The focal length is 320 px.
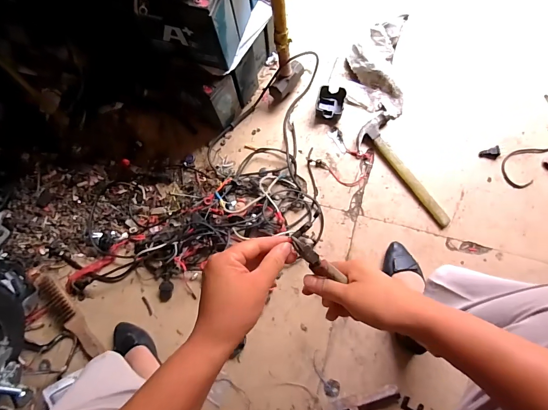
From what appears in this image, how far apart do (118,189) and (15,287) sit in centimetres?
30.4

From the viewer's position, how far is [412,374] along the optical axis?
0.718 m

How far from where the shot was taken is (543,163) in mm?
807

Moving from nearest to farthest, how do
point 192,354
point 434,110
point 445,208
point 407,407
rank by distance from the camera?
1. point 192,354
2. point 407,407
3. point 445,208
4. point 434,110

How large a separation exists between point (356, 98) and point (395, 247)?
411 millimetres

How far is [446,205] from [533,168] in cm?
25.2

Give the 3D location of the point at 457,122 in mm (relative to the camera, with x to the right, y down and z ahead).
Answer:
(504, -227, 863)

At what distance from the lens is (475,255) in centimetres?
76.5

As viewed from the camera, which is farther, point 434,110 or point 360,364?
point 434,110

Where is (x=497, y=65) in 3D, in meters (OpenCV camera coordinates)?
(0.645, -0.402, 0.902)

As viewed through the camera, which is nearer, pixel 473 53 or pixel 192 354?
pixel 192 354

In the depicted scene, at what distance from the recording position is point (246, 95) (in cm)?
86.8

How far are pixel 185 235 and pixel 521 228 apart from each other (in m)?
0.820

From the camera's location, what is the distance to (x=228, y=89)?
753 millimetres

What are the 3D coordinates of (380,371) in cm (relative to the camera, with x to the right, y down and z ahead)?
(24.3, 37.8, 72.1)

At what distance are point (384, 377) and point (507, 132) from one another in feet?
2.305

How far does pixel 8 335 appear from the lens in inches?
25.83

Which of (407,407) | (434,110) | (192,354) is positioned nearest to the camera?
(192,354)

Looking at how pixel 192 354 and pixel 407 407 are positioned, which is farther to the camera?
pixel 407 407

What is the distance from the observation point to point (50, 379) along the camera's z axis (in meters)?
0.750

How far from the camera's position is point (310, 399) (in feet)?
2.345

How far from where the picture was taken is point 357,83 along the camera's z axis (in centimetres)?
86.6

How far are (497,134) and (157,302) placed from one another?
967 millimetres
